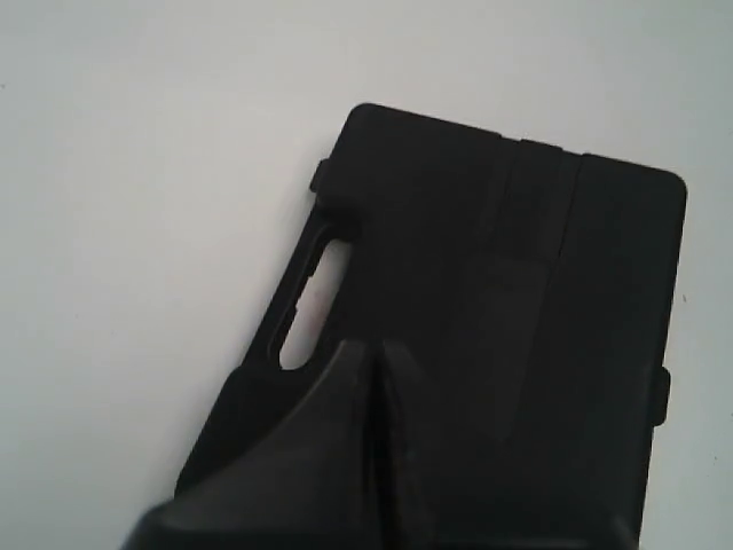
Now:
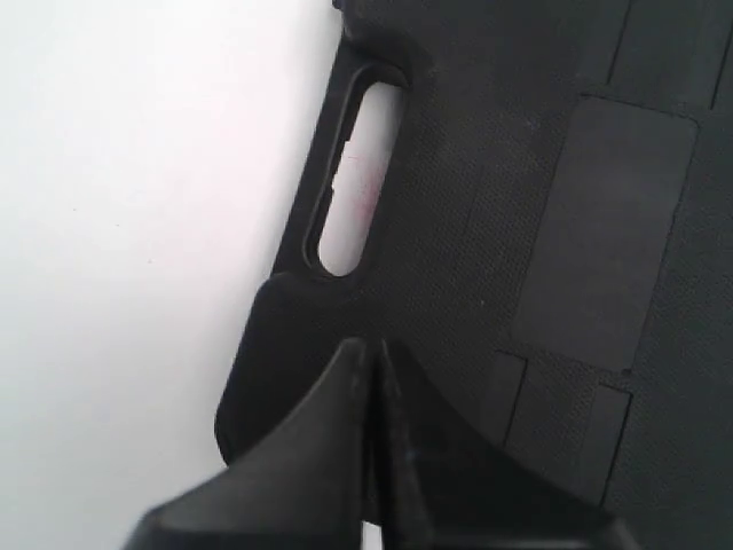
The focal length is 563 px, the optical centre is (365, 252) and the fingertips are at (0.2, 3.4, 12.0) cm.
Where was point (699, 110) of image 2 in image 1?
[550, 258]
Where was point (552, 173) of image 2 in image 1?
[453, 296]
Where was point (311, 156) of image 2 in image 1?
[282, 280]
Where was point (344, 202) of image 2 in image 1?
[302, 322]
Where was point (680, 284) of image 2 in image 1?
[542, 378]
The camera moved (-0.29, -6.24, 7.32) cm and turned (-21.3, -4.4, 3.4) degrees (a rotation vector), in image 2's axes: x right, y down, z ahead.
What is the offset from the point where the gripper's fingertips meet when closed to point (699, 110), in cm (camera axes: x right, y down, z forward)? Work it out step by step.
Same point in image 1: (550, 258)
Lens distortion: small
Corrected for the turn = (550, 258) rotated by (21.3, 4.4, -3.4) degrees = (609, 22)
Parallax in x = 609 - 699 = -90 px
Pixels from centre = 609 - 365 = 244 px
Depth = (focal length × move right - pixels from centre × move ahead) / parallax = (563 × (-0.29) - 244 × 7.32) / (-90) = (-163.27 - 1786.08) / (-90) = -1949.35 / (-90) = 21.7 cm
Right of the camera ≈ 12.7 cm
Down from the camera ≈ -5.4 cm
Offset = (right, down, depth) - fingertips = (12.7, -5.4, 21.7) - (0.2, 3.4, 12.0) = (12.5, -8.8, 9.7) cm
If I closed now, would that point be between the fingertips? no
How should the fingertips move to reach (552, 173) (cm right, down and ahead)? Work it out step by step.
Same point in image 1: (453, 296)
Lens distortion: small
Corrected for the turn = (453, 296) rotated by (21.3, 4.4, -3.4) degrees = (499, 74)
Parallax in y = 74 - 173 = -99 px
Pixels from centre = 74 - 252 = -178 px
Depth = (focal length × move down - pixels from centre × move ahead) / parallax = (563 × (-6.24) - (-178) × 7.32) / (-99) = (-3513.12 - (-1302.96)) / (-99) = -2210.16 / (-99) = 22.3 cm
Right of the camera = (x - centre x) × depth / focal length = (552 - 365) × 22.3 / 563 = 7.4 cm
Down from the camera = (y - centre y) × depth / focal length = (173 - 252) × 22.3 / 563 = -3.1 cm
Offset = (right, down, depth) - fingertips = (7.4, -3.1, 22.3) - (0.2, 3.4, 12.0) = (7.2, -6.5, 10.3) cm
If I closed now, would that point be between the fingertips? no
